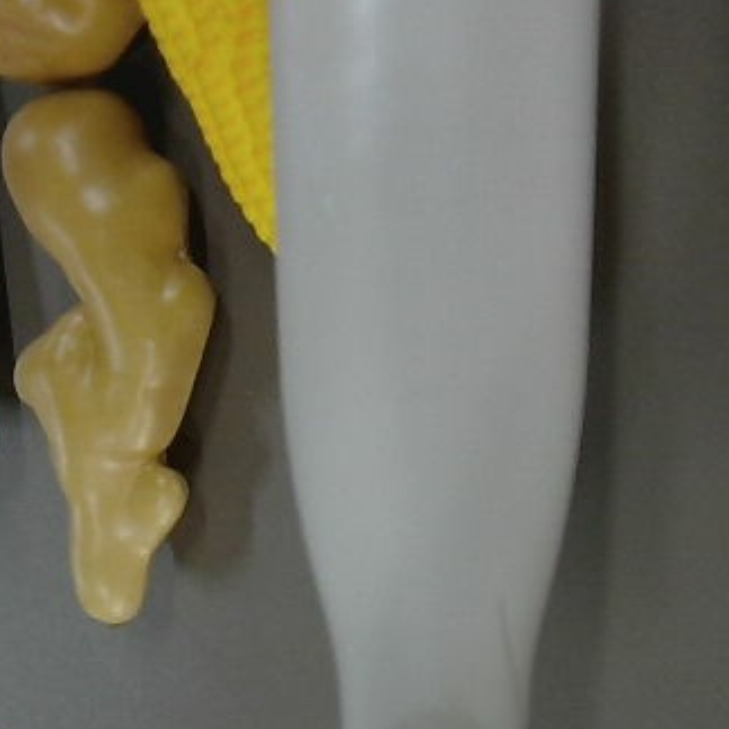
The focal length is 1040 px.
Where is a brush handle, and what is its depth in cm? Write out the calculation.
Position in the image: (433, 82)
Endpoints: (298, 499), (565, 499)
Apparent span = 565 - 298 = 267 px
Actual span ≈ 3.5 cm
Distance from the camera = focal length × actual span / apparent span = 1040 × 3.5 / 267 = 13.6 cm
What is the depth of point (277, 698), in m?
0.283
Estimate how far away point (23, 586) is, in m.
0.334
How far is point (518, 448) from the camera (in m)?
0.131
